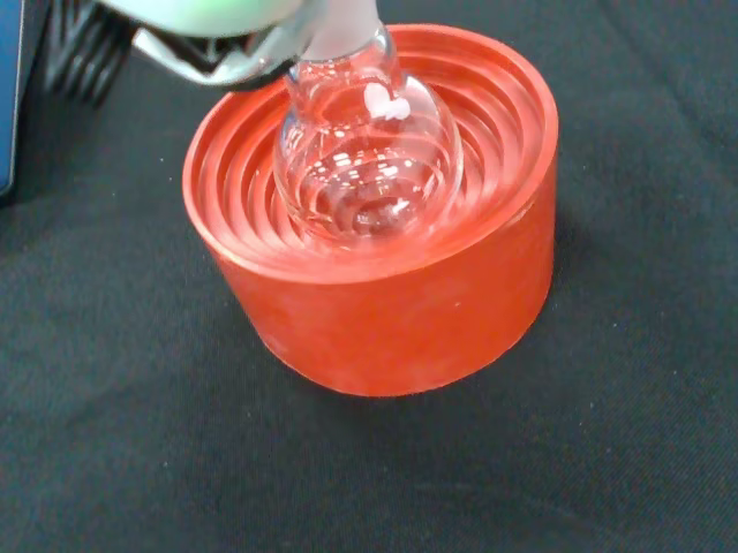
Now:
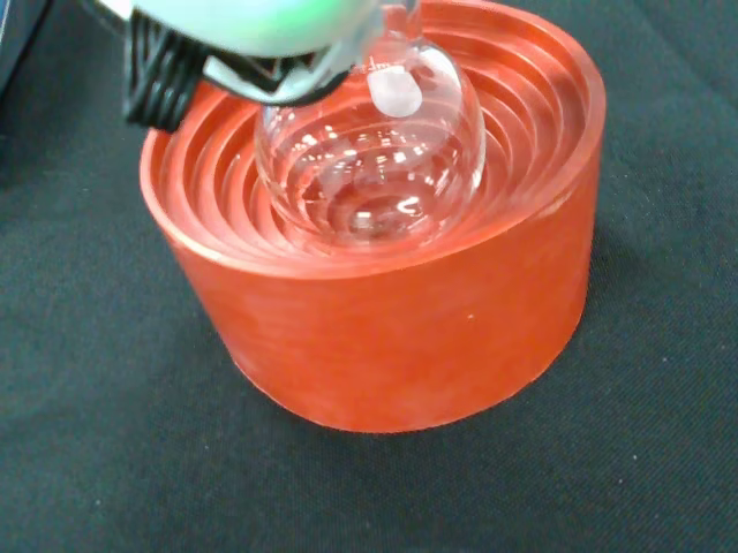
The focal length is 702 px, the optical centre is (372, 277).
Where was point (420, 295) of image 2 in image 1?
[418, 291]
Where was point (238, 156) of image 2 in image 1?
[257, 171]
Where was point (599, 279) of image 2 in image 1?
[562, 259]
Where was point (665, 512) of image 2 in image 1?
[615, 446]
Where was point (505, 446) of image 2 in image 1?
[490, 401]
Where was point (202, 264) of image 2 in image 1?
[244, 274]
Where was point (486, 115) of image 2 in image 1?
[462, 128]
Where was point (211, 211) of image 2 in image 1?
[242, 223]
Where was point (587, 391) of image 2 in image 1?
[554, 354]
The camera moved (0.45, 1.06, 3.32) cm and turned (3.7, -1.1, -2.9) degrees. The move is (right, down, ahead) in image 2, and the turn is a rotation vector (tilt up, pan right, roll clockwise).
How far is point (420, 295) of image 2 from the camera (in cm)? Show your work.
In image 1: (418, 291)
Lens distortion: small
Corrected for the turn = (418, 291) rotated by (-3.7, 1.1, 2.9) degrees = (430, 339)
Parallax in y = 339 - 295 = 44 px
Pixels from centre = 339 - 277 = 62 px
Depth = (focal length × move down - pixels from centre × move ahead) / parallax = (702 × 1.06 - 62 × 3.32) / 44 = (744.12 - 205.84) / 44 = 538.28 / 44 = 12.2 cm
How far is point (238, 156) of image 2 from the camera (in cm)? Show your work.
In image 1: (257, 171)
Lens distortion: small
Corrected for the turn = (257, 171) rotated by (-3.7, 1.1, 2.9) degrees = (276, 212)
Parallax in y = 212 - 156 = 56 px
Pixels from centre = 212 - 277 = -65 px
Depth = (focal length × move down - pixels from centre × move ahead) / parallax = (702 × 1.06 - (-65) × 3.32) / 56 = (744.12 - (-215.8)) / 56 = 959.92 / 56 = 17.1 cm
